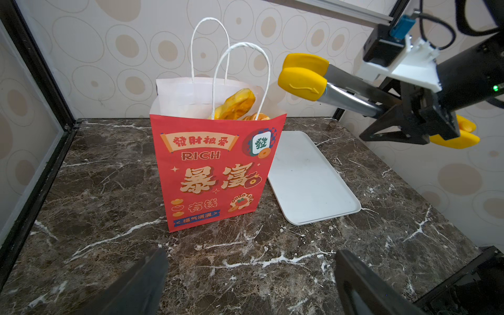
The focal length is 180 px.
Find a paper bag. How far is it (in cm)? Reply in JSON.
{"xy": [215, 174], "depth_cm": 33.2}
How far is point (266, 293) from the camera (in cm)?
34.4
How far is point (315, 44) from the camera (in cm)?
72.0
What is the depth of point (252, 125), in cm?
29.2
